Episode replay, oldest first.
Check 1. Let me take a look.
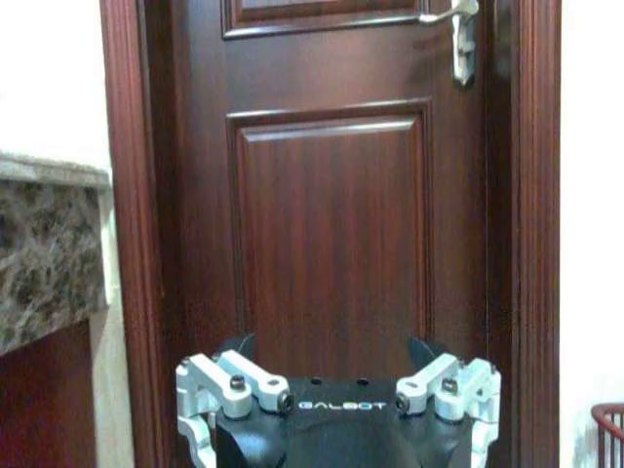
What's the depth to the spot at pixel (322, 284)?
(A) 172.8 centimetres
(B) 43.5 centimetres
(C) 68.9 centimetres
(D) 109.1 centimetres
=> C
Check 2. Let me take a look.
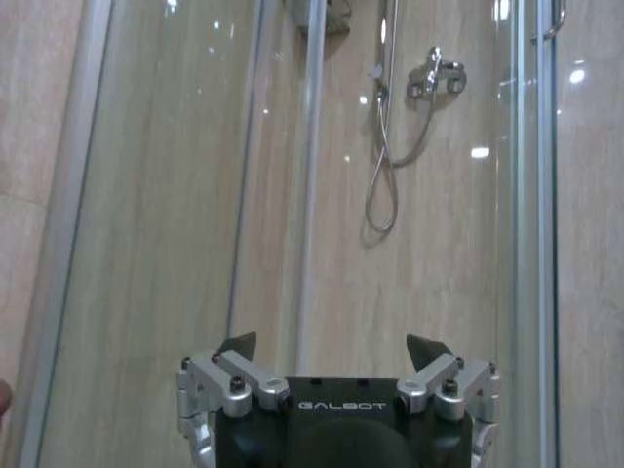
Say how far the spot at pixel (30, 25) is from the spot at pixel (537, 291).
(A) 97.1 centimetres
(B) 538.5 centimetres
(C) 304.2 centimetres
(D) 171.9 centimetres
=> A
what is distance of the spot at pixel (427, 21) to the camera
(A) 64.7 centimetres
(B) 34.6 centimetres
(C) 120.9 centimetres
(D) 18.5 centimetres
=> C
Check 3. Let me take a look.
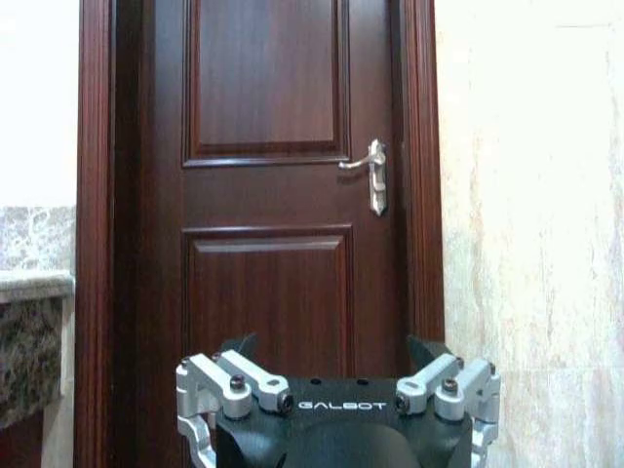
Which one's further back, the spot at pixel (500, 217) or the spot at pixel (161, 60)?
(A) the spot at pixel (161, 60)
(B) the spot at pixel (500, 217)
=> A
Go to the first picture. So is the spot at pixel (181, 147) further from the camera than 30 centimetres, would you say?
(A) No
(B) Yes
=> B
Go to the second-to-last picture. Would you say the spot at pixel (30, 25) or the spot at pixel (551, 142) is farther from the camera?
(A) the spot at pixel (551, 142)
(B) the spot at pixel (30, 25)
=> A
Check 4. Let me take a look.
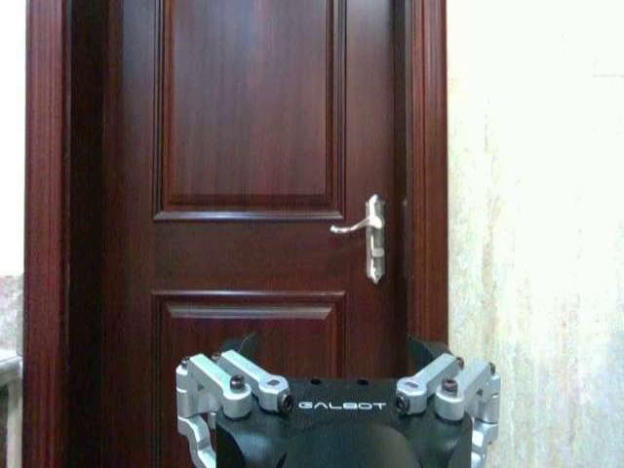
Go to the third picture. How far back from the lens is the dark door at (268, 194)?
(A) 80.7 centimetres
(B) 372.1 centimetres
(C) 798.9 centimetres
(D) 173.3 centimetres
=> A
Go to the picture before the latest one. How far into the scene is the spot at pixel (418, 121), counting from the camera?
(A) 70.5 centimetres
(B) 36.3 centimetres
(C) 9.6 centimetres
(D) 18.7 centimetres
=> A
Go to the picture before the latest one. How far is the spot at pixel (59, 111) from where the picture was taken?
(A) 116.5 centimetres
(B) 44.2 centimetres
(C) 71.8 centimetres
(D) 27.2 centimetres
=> C
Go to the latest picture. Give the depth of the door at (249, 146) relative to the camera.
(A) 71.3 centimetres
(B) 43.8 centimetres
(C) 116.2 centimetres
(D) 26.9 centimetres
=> A
